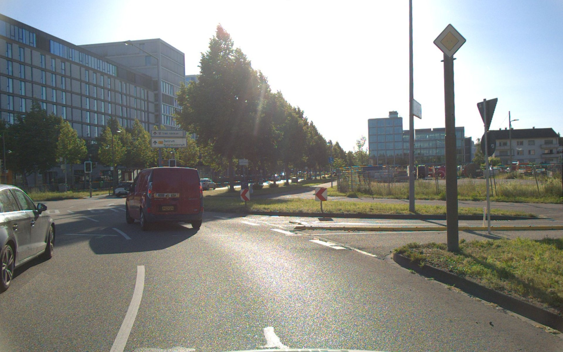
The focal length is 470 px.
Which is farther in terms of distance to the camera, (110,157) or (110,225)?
(110,157)

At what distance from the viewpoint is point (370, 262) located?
8426 mm

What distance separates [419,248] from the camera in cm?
880

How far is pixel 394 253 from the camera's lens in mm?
9201

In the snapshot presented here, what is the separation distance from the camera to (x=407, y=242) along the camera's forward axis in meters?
10.6

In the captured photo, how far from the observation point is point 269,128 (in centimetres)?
4503

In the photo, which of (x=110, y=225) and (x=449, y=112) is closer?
(x=449, y=112)

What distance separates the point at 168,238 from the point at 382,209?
30.7ft

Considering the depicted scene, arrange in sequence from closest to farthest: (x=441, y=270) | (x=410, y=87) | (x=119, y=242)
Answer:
(x=441, y=270), (x=119, y=242), (x=410, y=87)

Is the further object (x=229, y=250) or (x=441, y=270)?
(x=229, y=250)

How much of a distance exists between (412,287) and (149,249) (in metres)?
5.80

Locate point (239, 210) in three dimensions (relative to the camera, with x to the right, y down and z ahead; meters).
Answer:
(-2.04, 1.55, 20.64)

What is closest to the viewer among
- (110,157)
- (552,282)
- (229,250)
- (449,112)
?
(552,282)

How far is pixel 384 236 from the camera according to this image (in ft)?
38.7

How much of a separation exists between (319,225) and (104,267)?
8064 millimetres

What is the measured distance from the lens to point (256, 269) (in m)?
7.81

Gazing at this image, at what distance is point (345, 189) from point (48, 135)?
52629 millimetres

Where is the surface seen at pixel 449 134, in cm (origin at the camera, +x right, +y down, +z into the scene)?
(289, -65, 836)

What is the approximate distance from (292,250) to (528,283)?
4.85 meters

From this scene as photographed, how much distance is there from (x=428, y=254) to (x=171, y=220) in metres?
7.39

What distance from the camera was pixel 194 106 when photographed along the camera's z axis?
1602 inches

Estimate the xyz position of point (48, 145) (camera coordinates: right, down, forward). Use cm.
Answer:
(-3493, -388, 6959)

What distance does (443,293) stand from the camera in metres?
6.28
